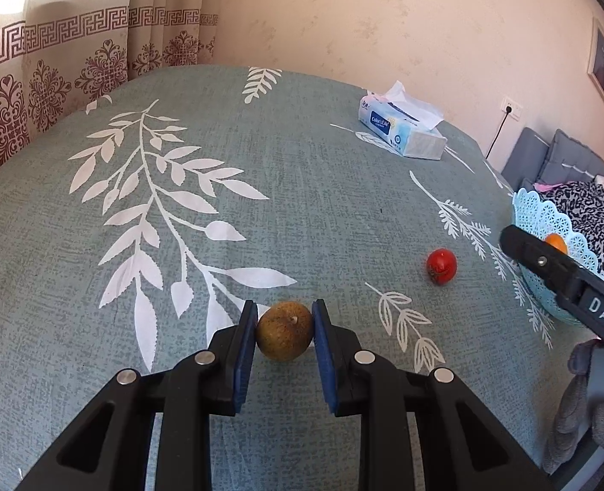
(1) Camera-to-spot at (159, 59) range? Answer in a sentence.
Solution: I'd estimate 17.8 inches.
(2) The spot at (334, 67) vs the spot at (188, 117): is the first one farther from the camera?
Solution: Yep
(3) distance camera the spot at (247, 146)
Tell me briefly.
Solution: 10.2 inches from the camera.
